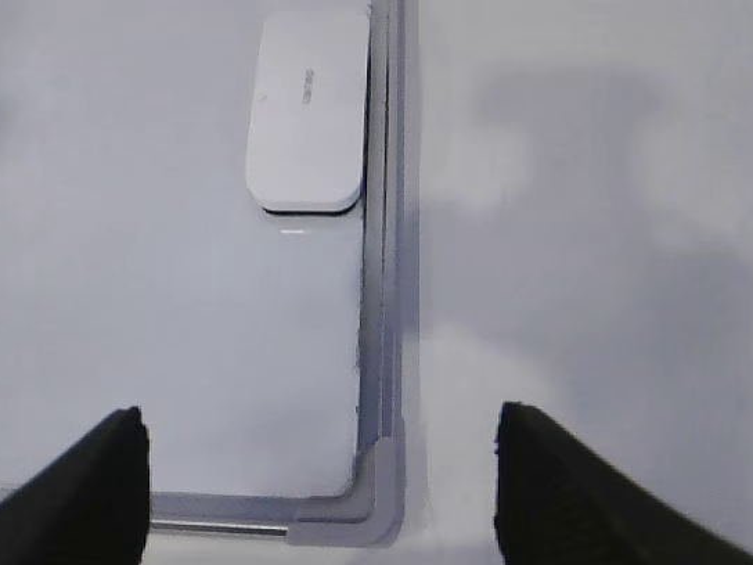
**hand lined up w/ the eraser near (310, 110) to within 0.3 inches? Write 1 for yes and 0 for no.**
0

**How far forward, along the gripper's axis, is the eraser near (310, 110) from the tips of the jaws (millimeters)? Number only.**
281

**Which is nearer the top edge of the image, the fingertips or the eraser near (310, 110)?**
the eraser near (310, 110)

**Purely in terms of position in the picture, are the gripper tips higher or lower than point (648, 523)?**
higher

